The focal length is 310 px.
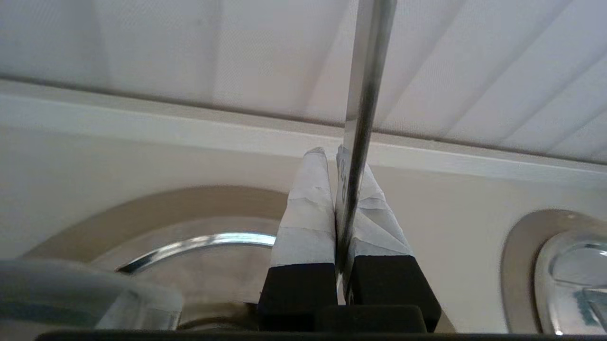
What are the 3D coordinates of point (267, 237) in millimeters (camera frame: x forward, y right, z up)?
(236, -29, -48)

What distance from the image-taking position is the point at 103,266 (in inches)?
7.26

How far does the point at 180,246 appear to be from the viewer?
8.28 inches

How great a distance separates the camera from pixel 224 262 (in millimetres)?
214

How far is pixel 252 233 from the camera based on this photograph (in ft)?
0.766

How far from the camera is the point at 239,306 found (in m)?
0.196

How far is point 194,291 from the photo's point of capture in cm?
19.5

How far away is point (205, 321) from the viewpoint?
186 millimetres

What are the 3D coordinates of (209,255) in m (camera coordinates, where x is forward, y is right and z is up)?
(0.214, -0.066, -0.056)

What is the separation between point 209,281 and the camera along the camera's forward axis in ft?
0.662
